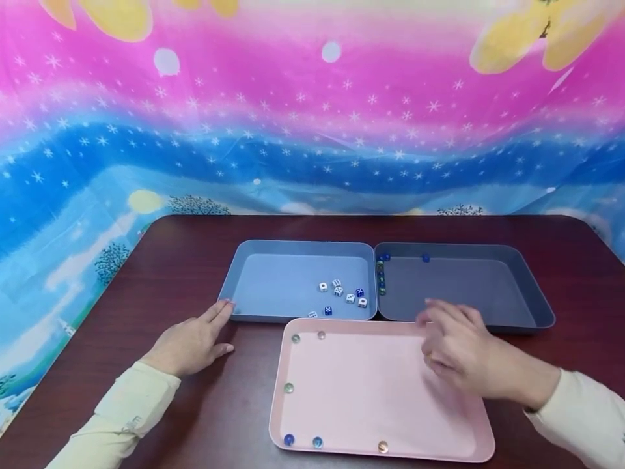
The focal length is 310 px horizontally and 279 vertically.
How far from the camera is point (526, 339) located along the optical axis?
0.500m

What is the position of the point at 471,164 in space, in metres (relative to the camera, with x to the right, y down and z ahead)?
(0.304, -0.148, 0.579)

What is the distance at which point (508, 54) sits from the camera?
1.279 ft

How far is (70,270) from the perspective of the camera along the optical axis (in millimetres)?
510

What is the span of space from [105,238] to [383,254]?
54.7 cm

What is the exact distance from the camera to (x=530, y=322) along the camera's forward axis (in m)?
0.500

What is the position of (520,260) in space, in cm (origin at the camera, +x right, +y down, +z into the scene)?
(38.6, 5.3, 56.2)

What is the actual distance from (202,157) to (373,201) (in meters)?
0.363

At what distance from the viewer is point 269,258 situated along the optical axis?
59.5 centimetres

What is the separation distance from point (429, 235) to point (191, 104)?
618mm

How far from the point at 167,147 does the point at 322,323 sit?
44.8 cm

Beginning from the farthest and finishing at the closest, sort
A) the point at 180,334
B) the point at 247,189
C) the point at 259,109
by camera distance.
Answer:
the point at 247,189
the point at 259,109
the point at 180,334

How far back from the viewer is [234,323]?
0.541 m

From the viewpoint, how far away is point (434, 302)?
403mm

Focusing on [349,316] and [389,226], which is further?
[389,226]

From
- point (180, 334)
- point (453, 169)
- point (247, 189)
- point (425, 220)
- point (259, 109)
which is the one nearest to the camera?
point (180, 334)

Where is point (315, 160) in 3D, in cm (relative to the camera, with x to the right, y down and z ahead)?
(0.5, -15.5, 57.1)

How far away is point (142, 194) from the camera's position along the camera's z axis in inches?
28.36

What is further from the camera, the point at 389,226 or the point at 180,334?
the point at 389,226

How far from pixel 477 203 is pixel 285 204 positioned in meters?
0.439

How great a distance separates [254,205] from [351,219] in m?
0.244

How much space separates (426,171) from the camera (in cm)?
57.0

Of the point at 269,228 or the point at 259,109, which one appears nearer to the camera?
the point at 259,109
